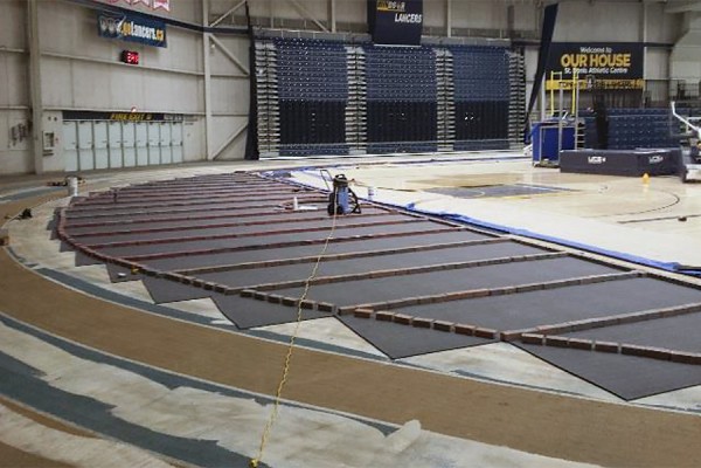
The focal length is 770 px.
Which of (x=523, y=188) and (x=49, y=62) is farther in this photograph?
(x=49, y=62)

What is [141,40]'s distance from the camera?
26562mm

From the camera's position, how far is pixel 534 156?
992 inches

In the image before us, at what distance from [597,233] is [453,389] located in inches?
244

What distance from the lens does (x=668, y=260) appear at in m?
8.14

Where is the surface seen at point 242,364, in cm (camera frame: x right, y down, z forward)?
(-70, 84, 499)

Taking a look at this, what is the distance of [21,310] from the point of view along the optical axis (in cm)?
654

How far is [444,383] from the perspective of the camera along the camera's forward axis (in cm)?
461

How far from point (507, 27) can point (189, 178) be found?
21.4m

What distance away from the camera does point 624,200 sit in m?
14.3

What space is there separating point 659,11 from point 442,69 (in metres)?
11.8

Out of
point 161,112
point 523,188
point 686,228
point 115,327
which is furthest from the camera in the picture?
point 161,112

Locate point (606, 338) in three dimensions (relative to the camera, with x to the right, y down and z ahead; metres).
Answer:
(1.81, 0.74, 5.45)

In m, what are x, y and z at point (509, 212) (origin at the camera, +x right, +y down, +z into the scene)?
(2.58, -0.35, 12.45)

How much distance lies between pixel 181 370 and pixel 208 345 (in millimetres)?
542

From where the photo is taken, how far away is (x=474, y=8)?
36.3m

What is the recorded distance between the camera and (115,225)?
38.8 ft

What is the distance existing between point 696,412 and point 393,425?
1.63m

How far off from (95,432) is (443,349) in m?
2.38

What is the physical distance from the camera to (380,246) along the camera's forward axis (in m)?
9.55

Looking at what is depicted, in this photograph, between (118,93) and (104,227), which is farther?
(118,93)

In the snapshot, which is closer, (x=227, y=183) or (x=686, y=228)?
(x=686, y=228)

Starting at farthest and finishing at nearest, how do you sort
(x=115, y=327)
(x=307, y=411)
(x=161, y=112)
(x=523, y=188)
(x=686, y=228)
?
(x=161, y=112), (x=523, y=188), (x=686, y=228), (x=115, y=327), (x=307, y=411)
